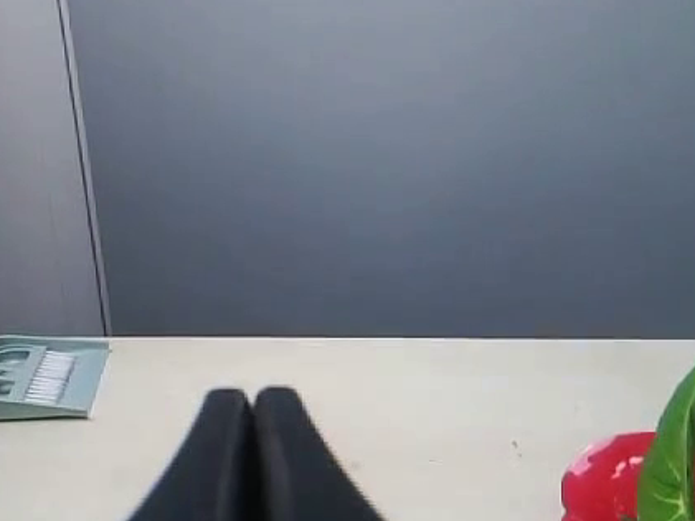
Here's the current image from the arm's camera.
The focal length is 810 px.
Operator: What distance along the pointing axis separates the jaws from the point located at column 608, row 493?
Robot: 8.5 inches
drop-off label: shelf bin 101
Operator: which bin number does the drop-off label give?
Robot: the label gives bin 101.
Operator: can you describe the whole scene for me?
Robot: a pale tabletop sits in front of a plain dark grey panel, with dark gripper fingers poking in from the bottom. a grey-green item with a white ridged patch is at the left edge, and a glossy red thing and a green leafy thing are partly in view at the lower right. the middle of the table is mostly clear.
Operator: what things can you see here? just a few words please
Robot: pale tabletop, grey-green plastic item, shiny red thing, green leafy thing, dark gripper fingers
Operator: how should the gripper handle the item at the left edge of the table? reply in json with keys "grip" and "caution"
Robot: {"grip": "close gently on one of its outer edges", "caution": "part of it is out of view, so move the camera to see it all first"}
